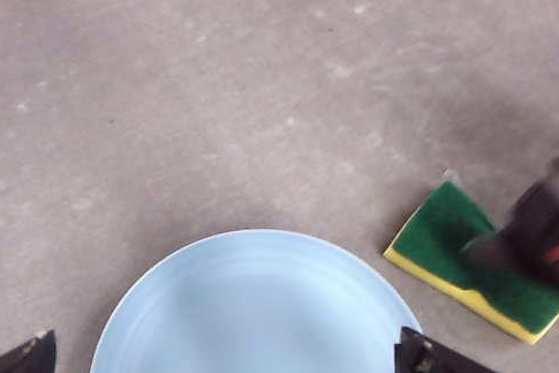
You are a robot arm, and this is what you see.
Sorting detections by x ascending, would the sponge come after or before an object sitting exactly at the image centre?

After.

Splitting the photo down the middle, which half would be safe to throw away if the sponge is needed, left or right?

Left.

